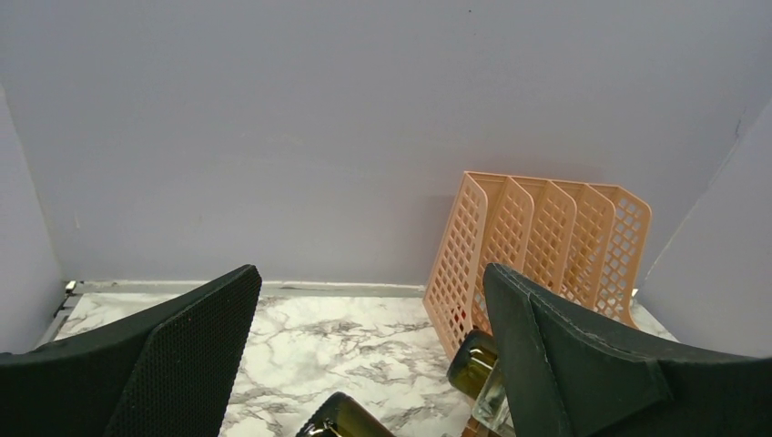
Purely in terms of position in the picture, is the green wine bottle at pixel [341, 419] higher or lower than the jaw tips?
Lower

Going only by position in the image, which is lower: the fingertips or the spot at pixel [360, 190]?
The fingertips

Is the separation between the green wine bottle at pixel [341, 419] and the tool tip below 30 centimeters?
Yes

